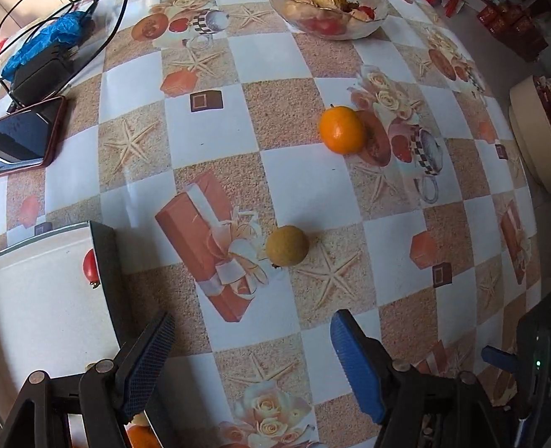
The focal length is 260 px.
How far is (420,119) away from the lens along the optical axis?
21.3 cm

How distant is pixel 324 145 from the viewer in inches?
7.56

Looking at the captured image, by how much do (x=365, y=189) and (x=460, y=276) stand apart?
0.426 feet

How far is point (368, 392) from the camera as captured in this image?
0.067 meters

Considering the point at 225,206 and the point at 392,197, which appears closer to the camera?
the point at 225,206

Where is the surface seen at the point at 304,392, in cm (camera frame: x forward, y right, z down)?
(16.3, 2.4, 12.5)

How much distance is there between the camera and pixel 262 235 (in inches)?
6.90

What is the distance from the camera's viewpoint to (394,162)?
0.200 m

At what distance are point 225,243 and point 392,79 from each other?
0.231 metres

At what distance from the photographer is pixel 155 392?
14.3 centimetres

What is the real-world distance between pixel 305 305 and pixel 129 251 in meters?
0.131

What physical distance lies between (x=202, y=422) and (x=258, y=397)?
52 millimetres

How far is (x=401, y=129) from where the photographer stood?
207 mm

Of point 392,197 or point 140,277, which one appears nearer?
point 140,277

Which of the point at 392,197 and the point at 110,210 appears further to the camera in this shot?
the point at 392,197

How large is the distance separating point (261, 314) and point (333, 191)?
0.337ft

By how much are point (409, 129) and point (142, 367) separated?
0.261 metres

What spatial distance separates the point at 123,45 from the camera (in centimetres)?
18.3

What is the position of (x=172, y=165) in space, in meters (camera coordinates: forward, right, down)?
(0.173, -0.074, -0.044)

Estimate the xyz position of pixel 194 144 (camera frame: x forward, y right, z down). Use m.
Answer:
(0.177, -0.059, -0.060)

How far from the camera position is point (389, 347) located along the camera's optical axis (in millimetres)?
177
